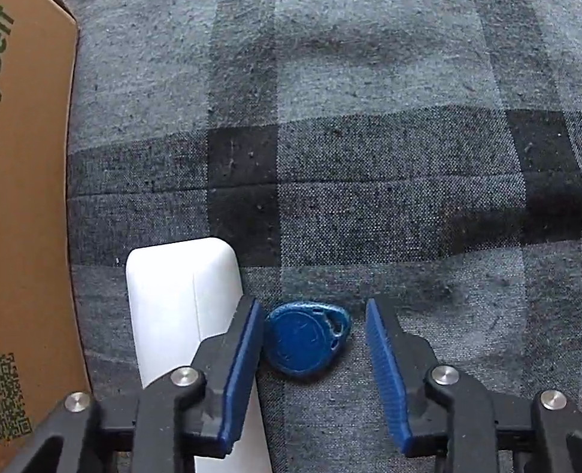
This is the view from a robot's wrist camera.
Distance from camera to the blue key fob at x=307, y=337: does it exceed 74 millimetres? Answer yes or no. Yes.
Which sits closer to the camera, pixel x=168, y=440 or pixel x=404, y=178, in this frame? Pixel x=168, y=440.
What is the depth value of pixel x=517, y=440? About 61 millimetres.
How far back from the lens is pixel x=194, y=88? About 142 millimetres.
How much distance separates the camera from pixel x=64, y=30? About 149 millimetres.
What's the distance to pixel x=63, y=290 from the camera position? About 140 millimetres.
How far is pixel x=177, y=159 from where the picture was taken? About 141 millimetres.
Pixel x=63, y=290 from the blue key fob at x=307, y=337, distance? About 108 millimetres.
